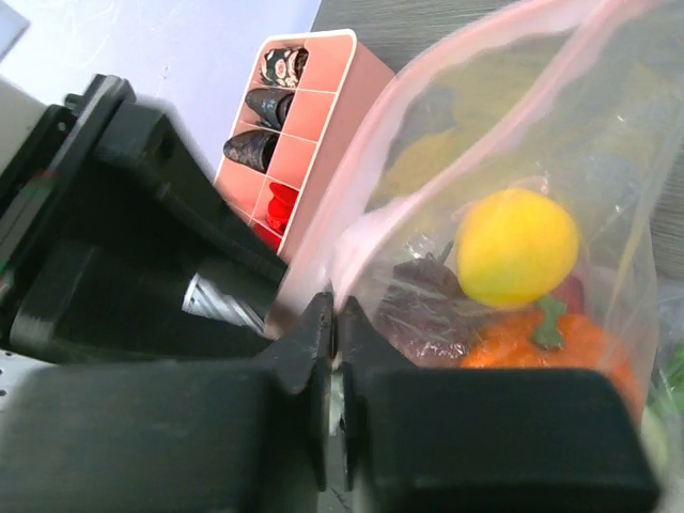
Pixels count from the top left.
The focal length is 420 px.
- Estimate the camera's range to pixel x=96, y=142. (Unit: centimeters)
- 11.0 cm
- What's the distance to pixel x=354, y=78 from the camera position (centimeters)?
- 44.6 cm
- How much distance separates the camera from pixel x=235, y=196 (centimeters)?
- 62.0 cm
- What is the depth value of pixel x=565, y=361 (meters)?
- 0.177 m
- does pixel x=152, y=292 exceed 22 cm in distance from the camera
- no
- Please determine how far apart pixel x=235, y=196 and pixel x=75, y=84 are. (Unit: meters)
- 0.270 m
